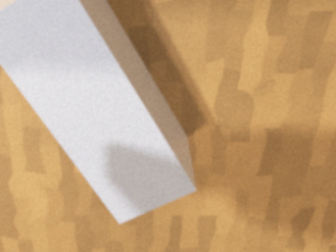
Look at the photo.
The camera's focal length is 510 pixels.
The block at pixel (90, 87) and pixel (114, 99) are 1.1 centimeters apart.
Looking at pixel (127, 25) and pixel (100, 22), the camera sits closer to pixel (100, 22).
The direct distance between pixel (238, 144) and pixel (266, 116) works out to 2.0 centimeters.
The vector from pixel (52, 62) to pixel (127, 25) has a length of 5.4 centimeters.
